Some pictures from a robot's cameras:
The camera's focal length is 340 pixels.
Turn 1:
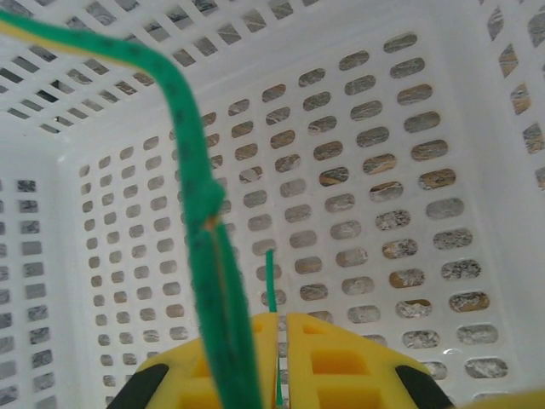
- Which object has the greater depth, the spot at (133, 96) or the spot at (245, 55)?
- the spot at (133, 96)
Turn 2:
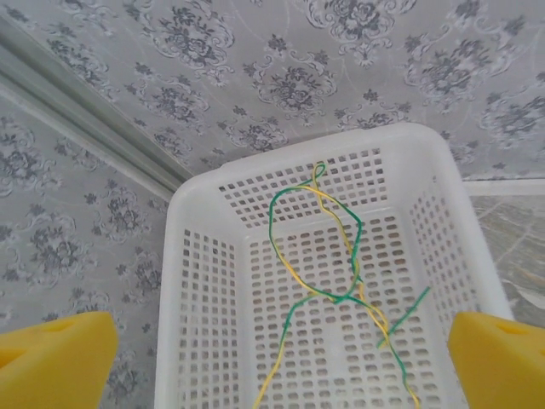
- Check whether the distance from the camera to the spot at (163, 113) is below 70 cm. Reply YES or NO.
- YES
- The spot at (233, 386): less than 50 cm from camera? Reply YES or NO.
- YES
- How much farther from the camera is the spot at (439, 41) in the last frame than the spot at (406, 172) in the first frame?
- 9.9 cm
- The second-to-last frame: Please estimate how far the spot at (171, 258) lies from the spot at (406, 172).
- approximately 10.6 cm
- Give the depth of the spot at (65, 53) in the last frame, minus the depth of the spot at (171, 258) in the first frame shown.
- 11.0 cm
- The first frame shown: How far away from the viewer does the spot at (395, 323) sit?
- approximately 11.2 cm
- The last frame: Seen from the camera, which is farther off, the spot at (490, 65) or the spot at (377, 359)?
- the spot at (377, 359)
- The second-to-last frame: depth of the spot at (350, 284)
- approximately 11.8 cm
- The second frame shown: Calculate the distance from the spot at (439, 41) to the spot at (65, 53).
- approximately 27.6 cm
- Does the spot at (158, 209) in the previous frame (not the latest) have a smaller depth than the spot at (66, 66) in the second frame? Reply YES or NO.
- YES
